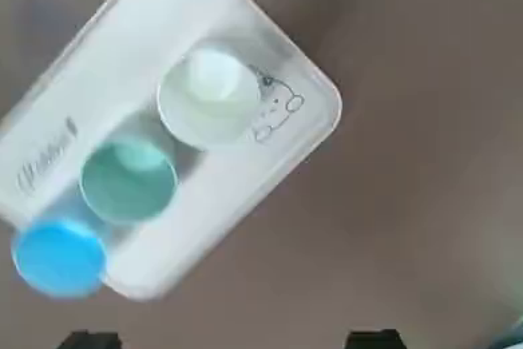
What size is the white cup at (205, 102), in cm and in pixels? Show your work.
Physical size ≈ 8.8 cm
Endpoints: (174, 134), (244, 64)
Apparent size = √((244 − 174)² + (134 − 64)²) = 99 px
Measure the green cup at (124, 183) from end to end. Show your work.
Physical size ≈ 8.7 cm
Endpoints: (94, 212), (172, 141)
Apparent size = √((172 − 94)² + (212 − 141)²) = 105 px
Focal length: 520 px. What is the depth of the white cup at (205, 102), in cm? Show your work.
Distance from the camera = focal length × physical size ÷ apparent size = 520 × 8.8 ÷ 99 = 46.2 cm
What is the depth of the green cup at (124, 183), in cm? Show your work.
Distance from the camera = focal length × physical size ÷ apparent size = 520 × 8.7 ÷ 105 = 43.1 cm
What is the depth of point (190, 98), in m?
0.46
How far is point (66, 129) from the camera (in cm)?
46.8
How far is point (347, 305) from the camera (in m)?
0.59
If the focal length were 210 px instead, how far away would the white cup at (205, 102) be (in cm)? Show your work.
Distance from the camera = focal length × physical size ÷ apparent size = 210 × 8.8 ÷ 99 = 18.7 cm
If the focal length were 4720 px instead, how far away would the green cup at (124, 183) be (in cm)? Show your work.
Distance from the camera = focal length × physical size ÷ apparent size = 4720 × 8.7 ÷ 105 = 391.1 cm
